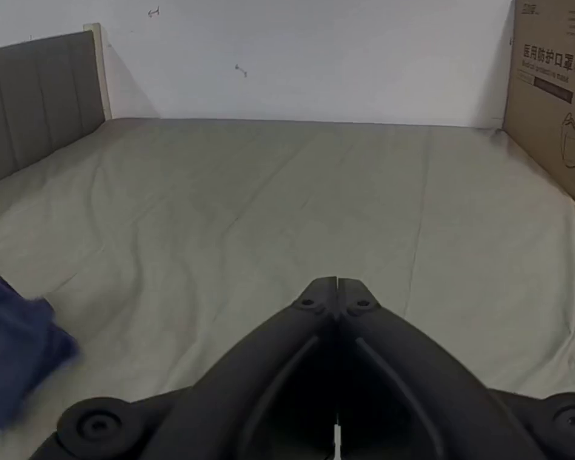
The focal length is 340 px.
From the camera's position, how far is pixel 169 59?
43.79 inches

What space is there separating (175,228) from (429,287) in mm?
428

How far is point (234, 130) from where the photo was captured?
41.86 inches

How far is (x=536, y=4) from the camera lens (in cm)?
64.7

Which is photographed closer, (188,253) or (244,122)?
(188,253)

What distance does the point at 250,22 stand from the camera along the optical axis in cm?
99.2

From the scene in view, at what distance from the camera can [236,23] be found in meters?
1.001

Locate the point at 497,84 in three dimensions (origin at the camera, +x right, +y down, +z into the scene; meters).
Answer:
(0.714, -0.465, 0.949)

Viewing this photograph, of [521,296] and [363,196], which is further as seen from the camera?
[363,196]

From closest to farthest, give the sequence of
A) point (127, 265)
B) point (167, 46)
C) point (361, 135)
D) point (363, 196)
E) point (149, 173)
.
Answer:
1. point (127, 265)
2. point (363, 196)
3. point (149, 173)
4. point (361, 135)
5. point (167, 46)

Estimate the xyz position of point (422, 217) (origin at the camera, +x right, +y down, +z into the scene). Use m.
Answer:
(0.245, -0.015, 0.604)

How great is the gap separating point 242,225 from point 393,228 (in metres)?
0.263

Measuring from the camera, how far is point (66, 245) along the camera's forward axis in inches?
21.97

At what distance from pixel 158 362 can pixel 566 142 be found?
0.917 meters

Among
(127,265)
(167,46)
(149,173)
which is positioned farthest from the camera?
(167,46)

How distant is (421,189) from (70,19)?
4.837 ft

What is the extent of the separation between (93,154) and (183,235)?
0.561 metres

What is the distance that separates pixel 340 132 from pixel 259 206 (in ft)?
1.565

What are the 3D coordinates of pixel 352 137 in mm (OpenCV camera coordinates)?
(188, -264, 962)

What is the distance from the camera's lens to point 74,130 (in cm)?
106.6

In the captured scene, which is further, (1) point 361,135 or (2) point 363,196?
(1) point 361,135

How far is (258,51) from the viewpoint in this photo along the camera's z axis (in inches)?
41.12

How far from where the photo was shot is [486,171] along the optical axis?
0.738 metres
